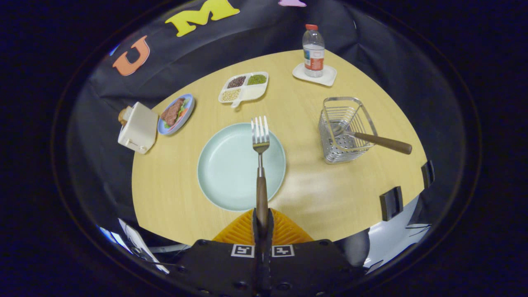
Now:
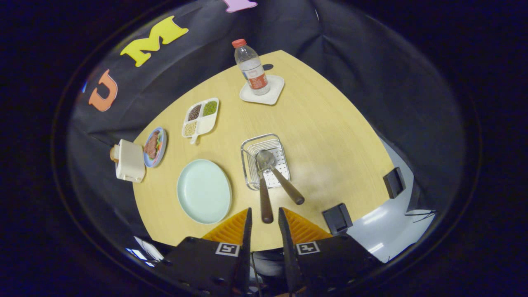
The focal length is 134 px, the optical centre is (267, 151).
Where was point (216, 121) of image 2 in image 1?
[265, 90]
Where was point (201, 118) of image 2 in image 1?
[246, 86]
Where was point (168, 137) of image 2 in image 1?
[195, 105]
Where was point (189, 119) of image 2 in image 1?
[229, 86]
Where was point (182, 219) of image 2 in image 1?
[191, 202]
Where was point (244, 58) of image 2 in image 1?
[313, 40]
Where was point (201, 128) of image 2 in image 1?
[245, 95]
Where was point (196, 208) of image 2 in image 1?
[219, 188]
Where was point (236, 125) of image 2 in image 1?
[290, 97]
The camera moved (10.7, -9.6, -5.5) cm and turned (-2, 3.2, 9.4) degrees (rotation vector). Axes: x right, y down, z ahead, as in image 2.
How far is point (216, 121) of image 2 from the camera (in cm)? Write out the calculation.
In image 1: (265, 90)
Lens distortion: too large to triangulate
Depth ≈ 40.9 cm
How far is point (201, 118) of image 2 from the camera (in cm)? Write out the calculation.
In image 1: (246, 86)
Lens distortion: too large to triangulate
Depth ≈ 40.8 cm
